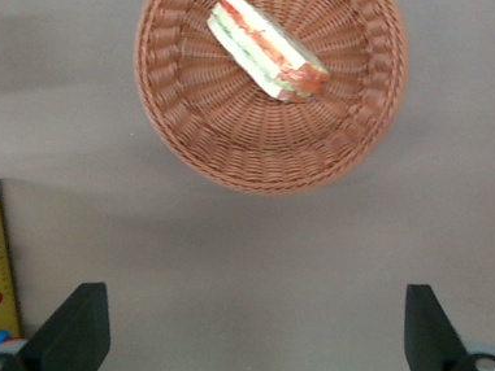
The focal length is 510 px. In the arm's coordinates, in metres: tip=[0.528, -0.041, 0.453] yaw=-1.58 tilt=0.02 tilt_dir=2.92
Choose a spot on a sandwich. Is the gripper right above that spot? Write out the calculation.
Sandwich: at (266, 48)
Going straight down, the gripper lands at: (287, 105)
Offset right in the image ≈ -0.017 m
Offset up in the image ≈ 0.069 m
Image right, in the arm's axes = (cos(yaw), sin(yaw)) = (cos(-1.58), sin(-1.58)) = (-0.009, -1.000)
Image up, in the arm's axes = (-sin(yaw), cos(yaw)) = (1.000, -0.009)
Move = offset right × image right + offset up × image up = -0.017 × (-0.009, -1.000) + 0.069 × (1.000, -0.009) = (0.069, 0.016) m
New position = tip + move = (0.528, -0.041) + (0.069, 0.016) = (0.597, -0.025) m
Distance to move = √(0.069² + 0.016²) = 0.071 m
Lined up (within 0.02 m)? 0.071 ≥ 0.02, so no
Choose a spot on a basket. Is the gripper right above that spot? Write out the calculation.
Basket: at (179, 125)
Going straight down, the gripper lands at: (287, 105)
Offset right in the image ≈ -0.123 m
Offset up in the image ≈ -0.018 m
Image right, in the arm's axes = (cos(yaw), sin(yaw)) = (cos(-1.58), sin(-1.58)) = (-0.009, -1.000)
Image up, in the arm's axes = (-sin(yaw), cos(yaw)) = (1.000, -0.009)
Move = offset right × image right + offset up × image up = -0.123 × (-0.009, -1.000) + (-0.018) × (1.000, -0.009) = (-0.017, 0.123) m
New position = tip + move = (0.528, -0.041) + (-0.017, 0.123) = (0.511, 0.082) m
Distance to move = √((-0.017)² + 0.123²) = 0.124 m
Lined up (within 0.02 m)? 0.124 ≥ 0.02, so no
